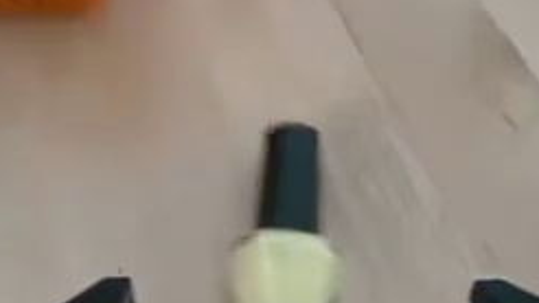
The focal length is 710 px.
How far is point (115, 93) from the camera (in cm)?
21.4
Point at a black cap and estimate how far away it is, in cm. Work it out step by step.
Pixel: (290, 207)
Edges: (264, 178), (318, 178)
Apparent size = 318 - 264 = 54 px
True size: about 1.4 cm
Depth = focal length * true size / apparent size = 710 * 1.4 / 54 = 18.4 cm
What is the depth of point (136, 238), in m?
0.186
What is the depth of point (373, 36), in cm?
22.7
